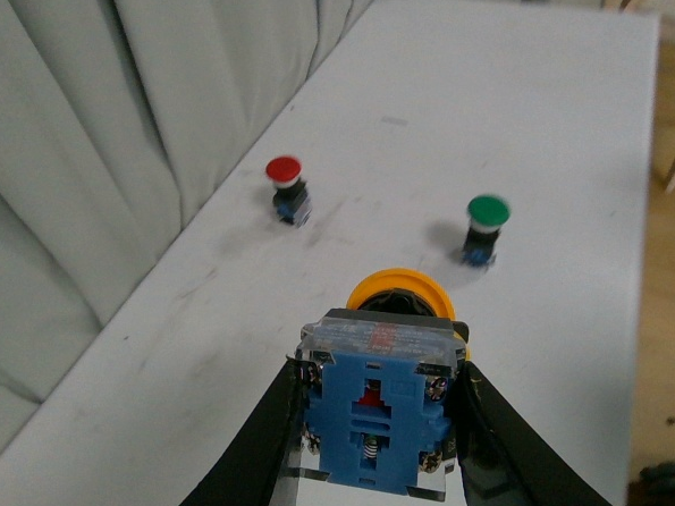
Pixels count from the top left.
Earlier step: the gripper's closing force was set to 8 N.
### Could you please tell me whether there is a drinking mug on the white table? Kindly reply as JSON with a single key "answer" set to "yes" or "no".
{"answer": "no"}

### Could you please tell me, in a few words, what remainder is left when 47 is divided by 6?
A remainder of 5.

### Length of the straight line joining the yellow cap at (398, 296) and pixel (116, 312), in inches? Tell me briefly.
Close to 16.7 in.

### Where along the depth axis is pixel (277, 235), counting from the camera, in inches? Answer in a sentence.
I'd say 20.5 in.

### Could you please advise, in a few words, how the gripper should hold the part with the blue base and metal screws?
Gently but firmly, by its sides.

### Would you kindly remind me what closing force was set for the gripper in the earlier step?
The gripper's closing force was set to 8 N.

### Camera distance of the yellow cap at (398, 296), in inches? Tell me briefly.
5.3 in, roughly.

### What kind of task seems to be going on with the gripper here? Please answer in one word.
Grasping

